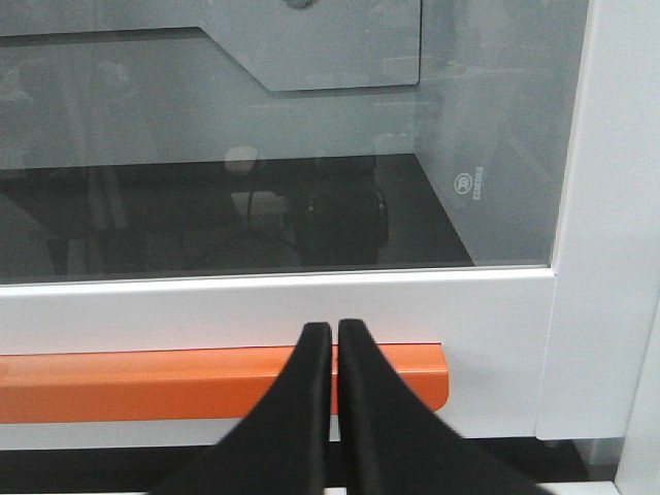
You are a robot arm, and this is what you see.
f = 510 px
**What distance along the pointing axis separates the jaws from the orange bar at pixel (209, 382)? Report lengths in centimetres.**
10.4 centimetres.

**The orange bar at pixel (209, 382): left or right of the hand?**
Left.

**wrist view, how much up or down to line the jaws with the orange bar at pixel (209, 382)? Report lengths in centimetres.**
8.7 centimetres down.

